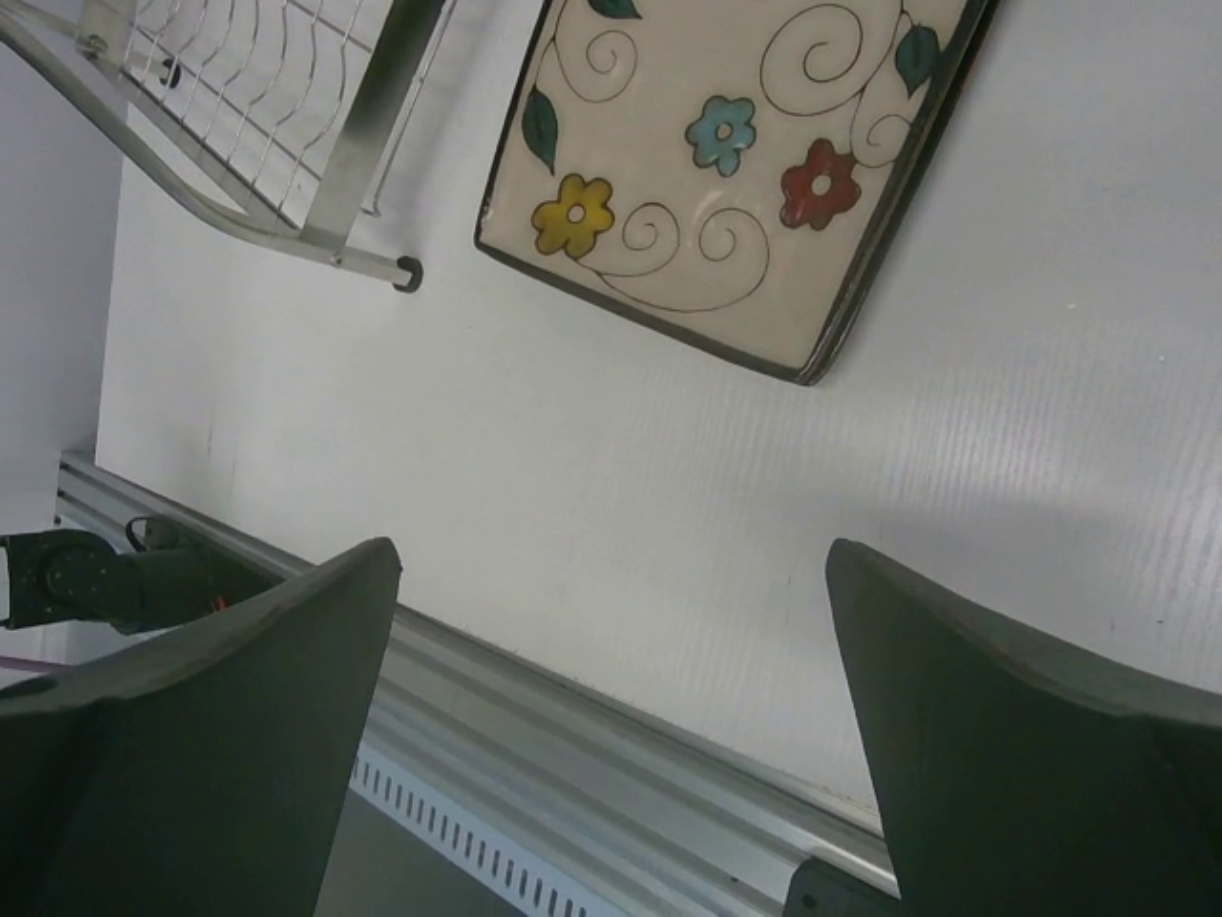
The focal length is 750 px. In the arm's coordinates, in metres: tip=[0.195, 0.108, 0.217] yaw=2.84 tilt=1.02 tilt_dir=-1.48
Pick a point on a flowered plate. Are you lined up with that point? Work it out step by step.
Flowered plate: pixel (711, 161)
Where the gripper would land if lowered vertically: (865, 515)
Gap right in the picture ≈ -0.062 m
Gap up in the picture ≈ 0.162 m
Picture right, in the arm's axes = (cos(yaw), sin(yaw)) = (cos(2.84), sin(2.84)) = (-0.955, 0.297)
Picture up, in the arm's axes = (-sin(yaw), cos(yaw)) = (-0.297, -0.955)
Move = gap right × picture right + gap up × picture up = -0.062 × (-0.955, 0.297) + 0.162 × (-0.297, -0.955) = (0.011, -0.173) m
New position = tip + move = (0.195, 0.108) + (0.011, -0.173) = (0.206, -0.065) m
Length of the move = √(0.011² + (-0.173)²) = 0.173 m
Lined up (within 0.02 m)? 0.173 ≥ 0.02, so no
